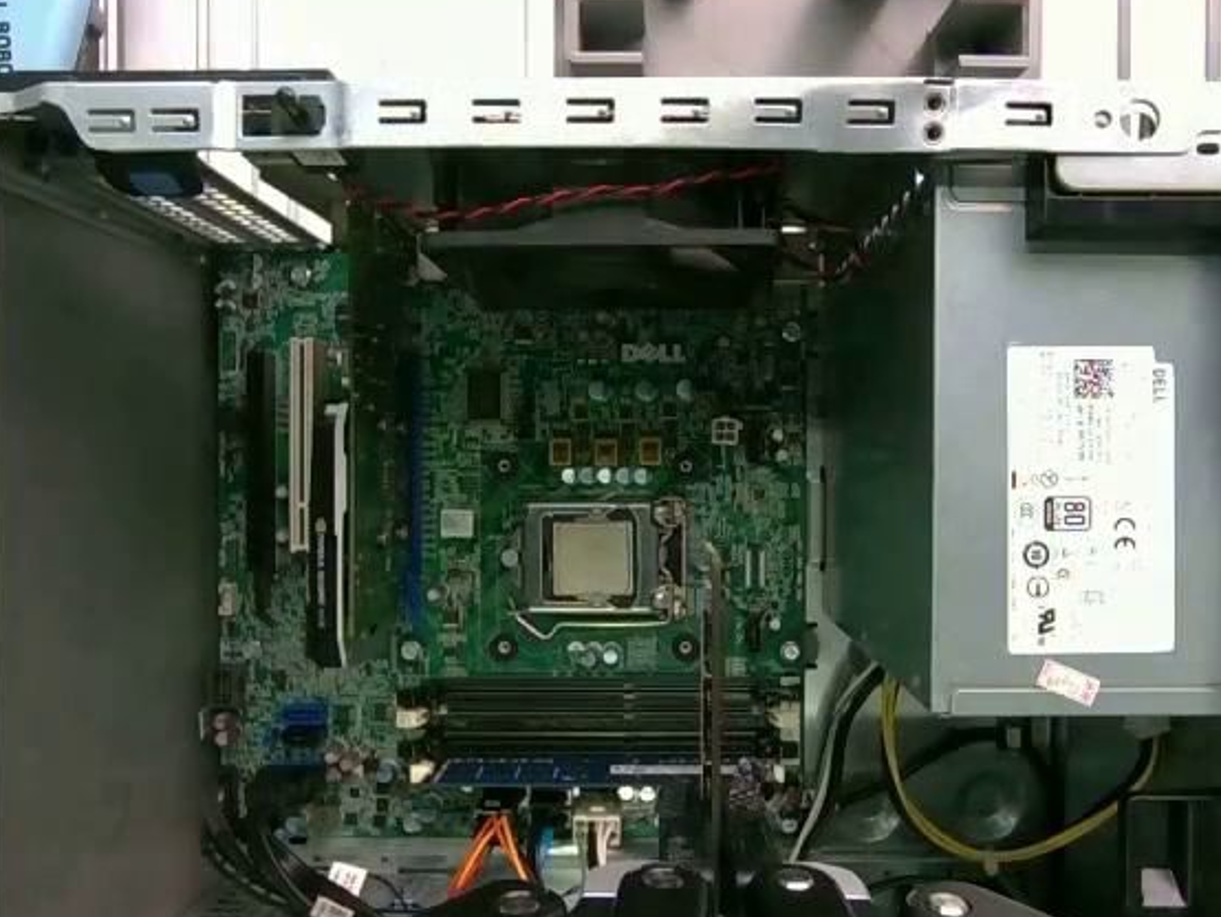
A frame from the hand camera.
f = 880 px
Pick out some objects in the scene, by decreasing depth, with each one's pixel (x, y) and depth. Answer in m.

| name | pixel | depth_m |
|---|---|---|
| green computer motherboard | [422, 486] | 0.359 |
| yellow cable | [990, 858] | 0.312 |
| black cooling fan | [604, 230] | 0.218 |

